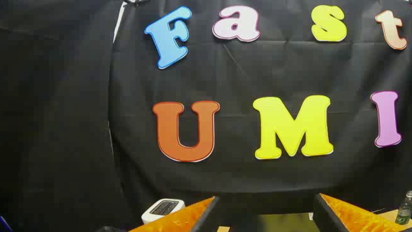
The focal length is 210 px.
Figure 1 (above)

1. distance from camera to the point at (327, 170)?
65.0 centimetres
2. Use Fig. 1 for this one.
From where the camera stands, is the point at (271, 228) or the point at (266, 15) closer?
the point at (271, 228)
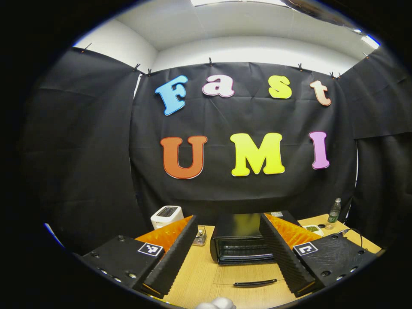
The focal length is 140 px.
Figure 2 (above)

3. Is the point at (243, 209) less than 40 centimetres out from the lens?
no
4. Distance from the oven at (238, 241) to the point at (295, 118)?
81.8 centimetres
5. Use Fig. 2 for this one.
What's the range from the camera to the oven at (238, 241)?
32.8 centimetres
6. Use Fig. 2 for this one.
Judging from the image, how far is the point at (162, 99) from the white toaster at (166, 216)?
80.3 centimetres
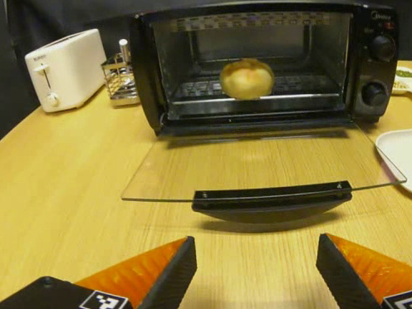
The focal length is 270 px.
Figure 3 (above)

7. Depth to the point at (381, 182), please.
23.8 centimetres
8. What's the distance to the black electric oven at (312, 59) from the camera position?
40.5 centimetres
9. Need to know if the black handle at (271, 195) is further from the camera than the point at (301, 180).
no
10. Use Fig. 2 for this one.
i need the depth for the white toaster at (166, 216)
56.3 centimetres
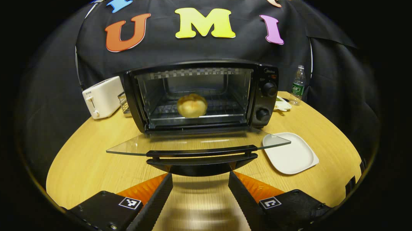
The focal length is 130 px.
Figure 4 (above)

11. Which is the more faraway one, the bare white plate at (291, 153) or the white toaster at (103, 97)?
the white toaster
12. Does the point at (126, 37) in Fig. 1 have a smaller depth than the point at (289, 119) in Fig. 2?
no
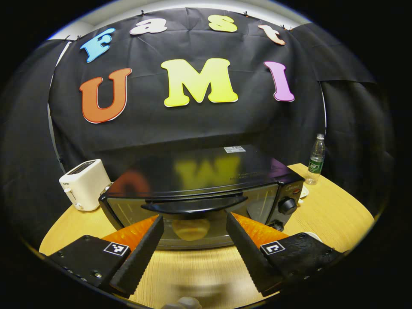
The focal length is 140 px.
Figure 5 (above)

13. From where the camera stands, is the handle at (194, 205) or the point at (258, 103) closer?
the handle at (194, 205)
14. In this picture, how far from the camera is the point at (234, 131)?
56.3 centimetres
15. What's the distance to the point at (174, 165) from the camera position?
25.1 centimetres
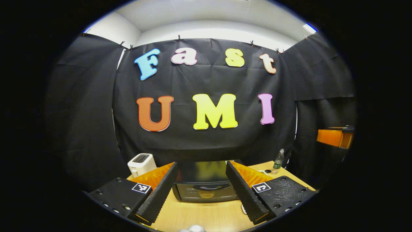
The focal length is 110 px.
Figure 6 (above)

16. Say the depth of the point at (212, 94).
71.6 centimetres
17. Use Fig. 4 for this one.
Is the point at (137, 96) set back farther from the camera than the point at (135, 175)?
yes
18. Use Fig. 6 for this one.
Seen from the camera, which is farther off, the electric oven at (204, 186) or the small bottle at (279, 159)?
the small bottle
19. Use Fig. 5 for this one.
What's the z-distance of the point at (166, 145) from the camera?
52.9 centimetres
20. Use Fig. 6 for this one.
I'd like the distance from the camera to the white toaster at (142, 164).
42.9 centimetres
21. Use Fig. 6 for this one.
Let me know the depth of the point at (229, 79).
72.7 centimetres
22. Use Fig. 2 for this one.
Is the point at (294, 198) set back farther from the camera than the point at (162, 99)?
no
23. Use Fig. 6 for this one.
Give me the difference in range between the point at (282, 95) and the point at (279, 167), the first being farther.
29.0 centimetres
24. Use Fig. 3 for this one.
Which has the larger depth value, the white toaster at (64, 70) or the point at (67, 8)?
the point at (67, 8)
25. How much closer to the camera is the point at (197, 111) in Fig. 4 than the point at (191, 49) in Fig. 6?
43.1 centimetres
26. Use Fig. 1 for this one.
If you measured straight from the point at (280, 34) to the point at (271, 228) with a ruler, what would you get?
79.5 centimetres
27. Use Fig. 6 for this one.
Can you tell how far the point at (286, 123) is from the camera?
70.3 centimetres
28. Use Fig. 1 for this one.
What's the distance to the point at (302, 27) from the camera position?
70.7 centimetres
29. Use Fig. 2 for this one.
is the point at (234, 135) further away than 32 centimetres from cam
yes
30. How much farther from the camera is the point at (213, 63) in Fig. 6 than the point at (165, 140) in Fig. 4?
42.8 centimetres
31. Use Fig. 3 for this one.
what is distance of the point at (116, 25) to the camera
61.0 centimetres
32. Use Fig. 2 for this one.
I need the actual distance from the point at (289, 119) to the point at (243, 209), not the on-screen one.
68.6 centimetres
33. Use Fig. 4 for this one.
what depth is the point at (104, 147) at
24.6 centimetres
